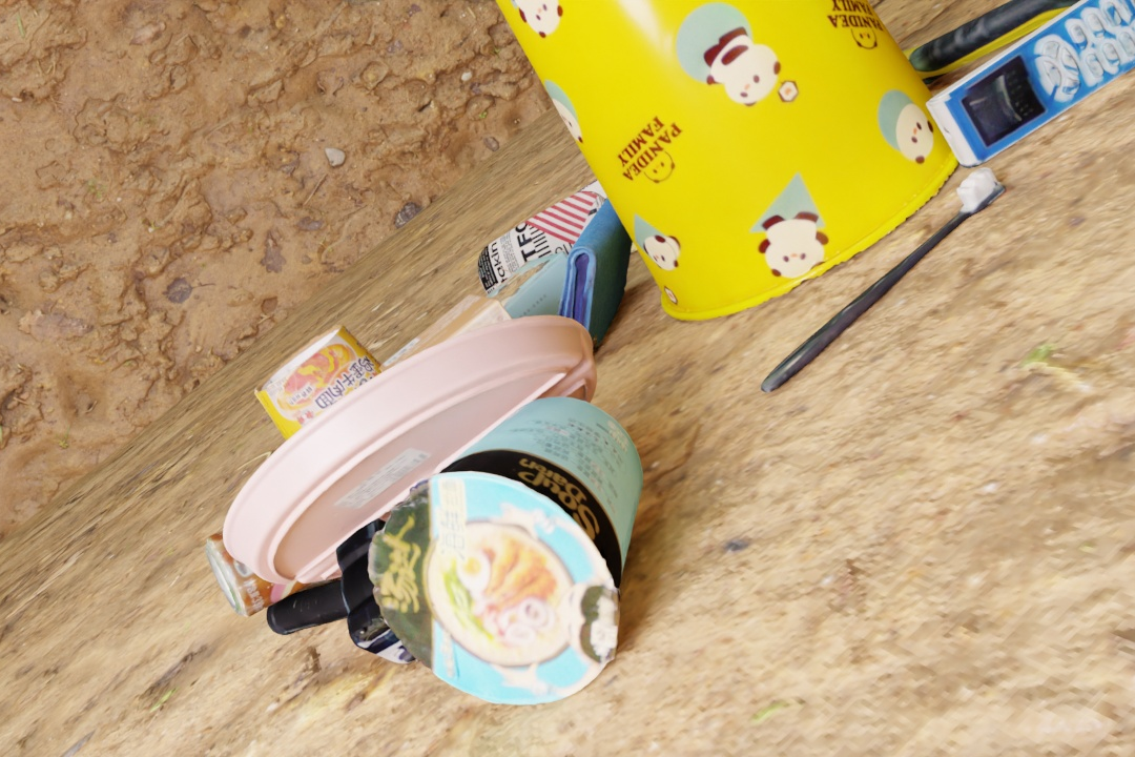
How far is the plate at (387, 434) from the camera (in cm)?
53.3
